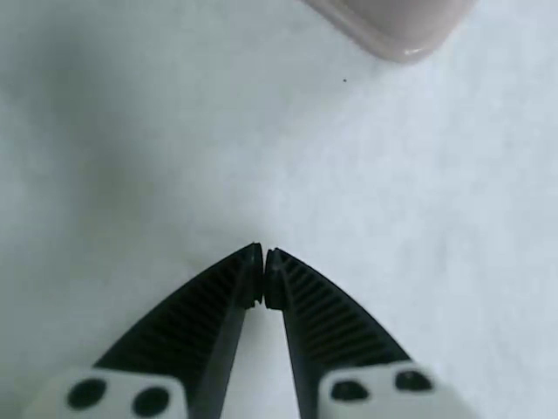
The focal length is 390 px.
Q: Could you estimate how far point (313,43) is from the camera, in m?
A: Roughly 0.159 metres.
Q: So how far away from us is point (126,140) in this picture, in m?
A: 0.152 metres or so.
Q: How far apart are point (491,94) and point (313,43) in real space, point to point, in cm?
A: Looks like 7.6 centimetres.
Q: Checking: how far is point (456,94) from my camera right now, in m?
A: Close to 0.162 metres.
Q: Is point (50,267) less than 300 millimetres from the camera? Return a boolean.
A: true
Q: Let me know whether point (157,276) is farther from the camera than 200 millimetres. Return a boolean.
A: false
